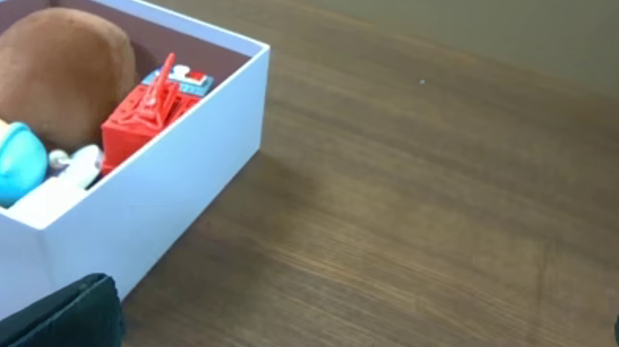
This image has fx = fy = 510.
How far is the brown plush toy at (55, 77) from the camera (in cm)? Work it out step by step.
Real size ≈ 7.8 cm
Edge pixels: (30, 126), (89, 14)
Size in pixels = sqrt((89 - 30)^2 + (126 - 14)^2) = 127 px
Distance = focal length * real size / size in pixels = 510 * 7.8 / 127 = 31.3 cm
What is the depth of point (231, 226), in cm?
33.1
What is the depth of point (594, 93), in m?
0.608
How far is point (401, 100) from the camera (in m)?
0.505
